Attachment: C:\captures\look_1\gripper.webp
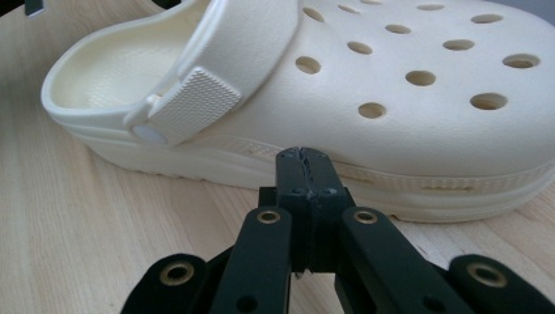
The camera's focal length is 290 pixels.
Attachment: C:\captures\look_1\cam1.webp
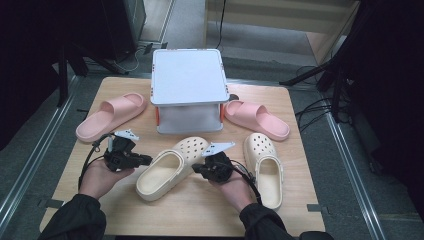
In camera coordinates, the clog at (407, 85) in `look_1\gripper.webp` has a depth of 9.8 centimetres.
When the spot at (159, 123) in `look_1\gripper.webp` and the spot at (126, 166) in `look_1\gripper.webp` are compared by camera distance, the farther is the spot at (126, 166) in `look_1\gripper.webp`.
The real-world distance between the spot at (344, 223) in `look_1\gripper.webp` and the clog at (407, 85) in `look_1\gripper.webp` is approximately 5.7 centimetres.
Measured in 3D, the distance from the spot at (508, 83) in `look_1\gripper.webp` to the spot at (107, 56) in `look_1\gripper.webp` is 20.6 centimetres.
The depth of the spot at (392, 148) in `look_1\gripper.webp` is 10.0 centimetres.
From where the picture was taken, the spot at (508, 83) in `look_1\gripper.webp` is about 9.2 centimetres away.
